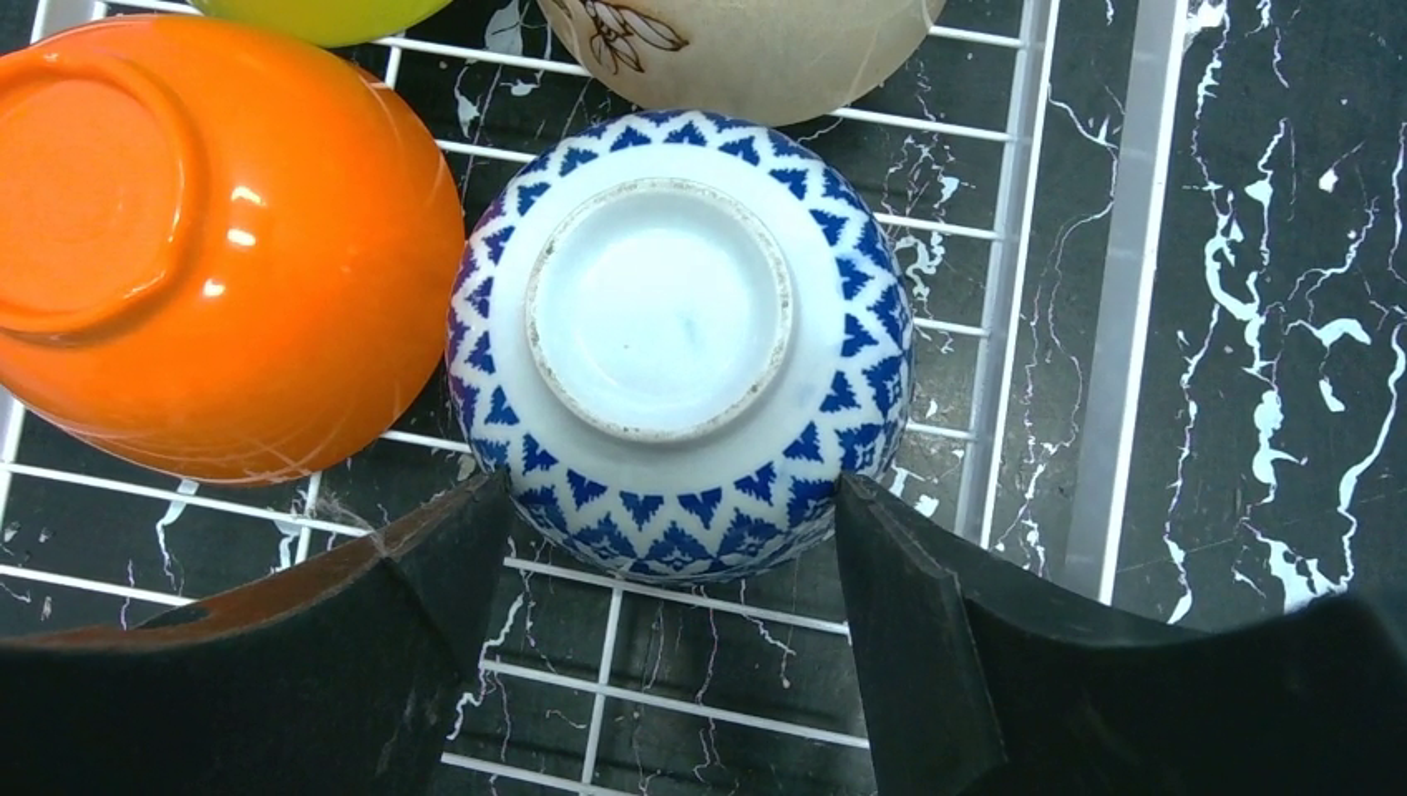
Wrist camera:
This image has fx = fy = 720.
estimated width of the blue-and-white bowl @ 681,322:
0.093 meters
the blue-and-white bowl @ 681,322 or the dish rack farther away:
The dish rack
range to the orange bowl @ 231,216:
0.138 meters
